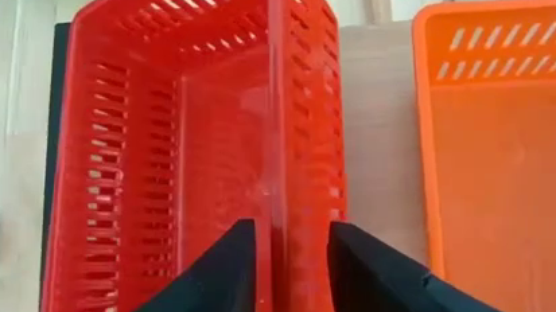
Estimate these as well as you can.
The range offset of the point at 96,305 beyond the point at 321,179 is 4 cm.
The range offset of the point at 127,227 beyond the point at 517,2 is 3 cm.
The range offset of the point at 399,152 beyond the point at 69,54 is 3 cm.
Looking through the camera, the point at 127,141 is about 21 cm away.
The real-world distance between the point at 517,2 and the point at 399,152 is approximately 8 cm.
The point at 96,305 and the point at 321,179 sit about 12 cm from each other.
